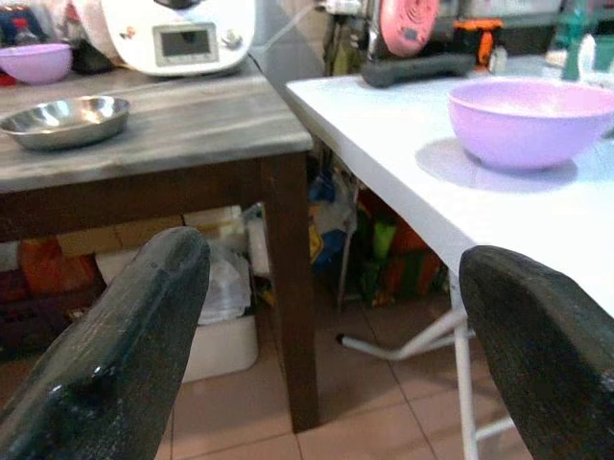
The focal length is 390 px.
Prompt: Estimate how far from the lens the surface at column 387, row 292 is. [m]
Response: I'd say 1.123 m.

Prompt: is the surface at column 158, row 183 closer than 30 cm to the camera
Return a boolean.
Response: False

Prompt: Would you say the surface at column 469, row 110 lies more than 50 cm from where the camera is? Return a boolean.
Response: False

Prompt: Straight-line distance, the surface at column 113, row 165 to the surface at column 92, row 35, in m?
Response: My estimate is 0.654 m.

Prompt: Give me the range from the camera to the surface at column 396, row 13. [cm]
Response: Close to 69.5 cm.

